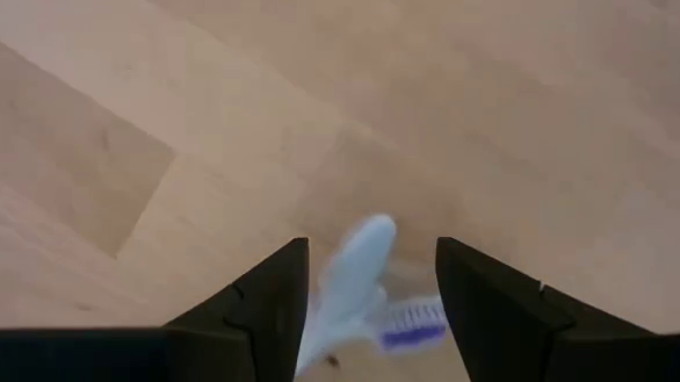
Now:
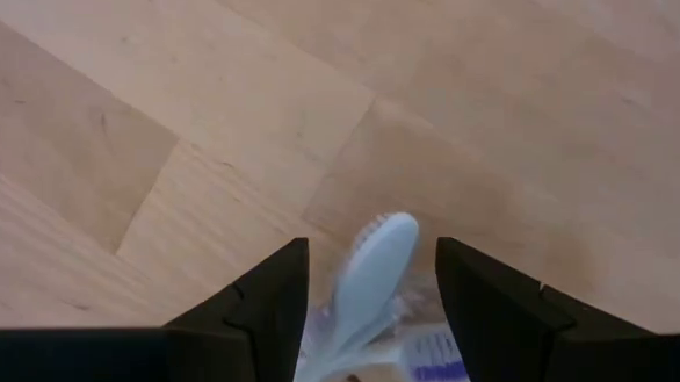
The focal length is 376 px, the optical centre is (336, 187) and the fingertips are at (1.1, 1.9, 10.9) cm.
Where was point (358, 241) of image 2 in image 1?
[345, 239]
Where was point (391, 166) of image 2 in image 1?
[362, 178]
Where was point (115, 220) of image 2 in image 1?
[115, 226]
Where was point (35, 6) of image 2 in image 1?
[37, 30]
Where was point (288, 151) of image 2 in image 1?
[273, 164]
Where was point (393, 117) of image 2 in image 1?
[362, 138]
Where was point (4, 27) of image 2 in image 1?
[5, 48]
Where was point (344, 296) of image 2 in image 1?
[329, 287]
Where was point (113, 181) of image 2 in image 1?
[113, 191]
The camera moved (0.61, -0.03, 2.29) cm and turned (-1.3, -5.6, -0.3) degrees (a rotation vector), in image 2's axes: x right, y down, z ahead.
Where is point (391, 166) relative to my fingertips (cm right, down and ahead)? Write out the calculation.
Match in image 1: (362, 178)
Lens distortion: small
Corrected for the turn = (362, 178) rotated by (1.3, 5.6, 0.3) degrees = (399, 170)
Disparity in x = 399 - 391 = 8 px, too small to triangulate
Depth ≈ 11.9 cm
Right of the camera = (x - centre x) · depth / focal length = (391 - 336) · 11.9 / 376 = 1.7 cm
Down from the camera = (y - centre y) · depth / focal length = (166 - 187) · 11.9 / 376 = -0.7 cm
From the fingertips = (right, down, depth) - fingertips = (1.7, -0.7, 11.9) - (1.1, 1.9, 10.9) = (0.6, -2.6, 1.0) cm
Between the fingers? no
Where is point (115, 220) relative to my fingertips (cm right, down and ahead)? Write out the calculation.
Match in image 1: (115, 226)
Lens distortion: small
Corrected for the turn = (115, 226) rotated by (1.3, 5.6, 0.3) degrees = (162, 215)
Disparity in x = 162 - 115 = 47 px
Pixels from centre = 162 - 336 = -174 px
Depth = (focal length · move right - pixels from centre · move ahead) / disparity = (376 · 0.61 - (-174) · 2.29) / 47 = (229.36 - (-398.46)) / 47 = 627.82 / 47 = 13.4 cm
Right of the camera = (x - centre x) · depth / focal length = (115 - 336) · 13.4 / 376 = -7.9 cm
Down from the camera = (y - centre y) · depth / focal length = (220 - 187) · 13.4 / 376 = 1.2 cm
From the fingertips = (right, down, depth) - fingertips = (-7.9, 1.2, 13.4) - (1.1, 1.9, 10.9) = (-9.0, -0.7, 2.5) cm
Between the fingers? no
